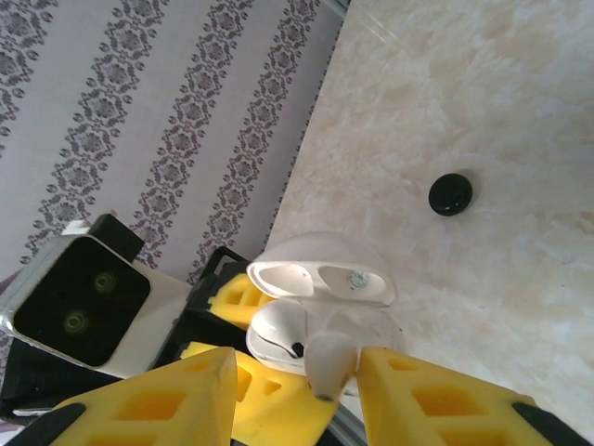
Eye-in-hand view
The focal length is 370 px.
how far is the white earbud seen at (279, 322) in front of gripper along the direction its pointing roughly 1.6 centimetres
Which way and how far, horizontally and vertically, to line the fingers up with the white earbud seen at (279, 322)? left by 0.6 centimetres; up by 0.1 centimetres
